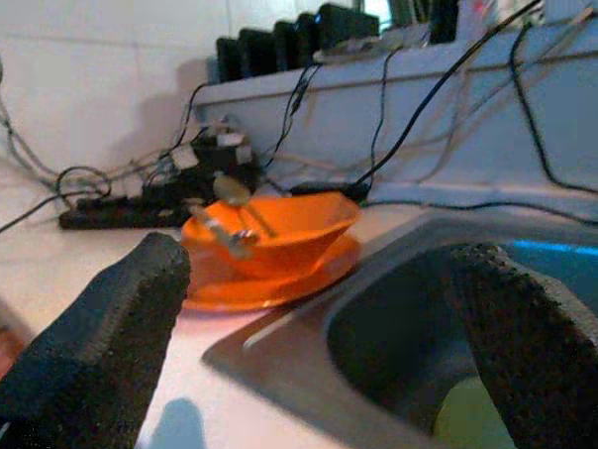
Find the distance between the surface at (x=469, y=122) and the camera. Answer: Close to 54.4 cm.
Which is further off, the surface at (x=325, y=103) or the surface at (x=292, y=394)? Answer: The more distant is the surface at (x=325, y=103).
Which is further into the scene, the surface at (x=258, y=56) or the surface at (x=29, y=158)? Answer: Probably the surface at (x=258, y=56).
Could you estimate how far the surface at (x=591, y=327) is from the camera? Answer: About 6.4 cm.
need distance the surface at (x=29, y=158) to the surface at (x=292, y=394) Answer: They're about 71.7 cm apart.
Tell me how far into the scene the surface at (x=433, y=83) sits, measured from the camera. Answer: About 56.0 cm from the camera.
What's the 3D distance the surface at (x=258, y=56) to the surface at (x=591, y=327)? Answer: Straight line: 89.0 cm.
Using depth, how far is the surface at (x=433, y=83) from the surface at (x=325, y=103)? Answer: About 20.2 cm apart.
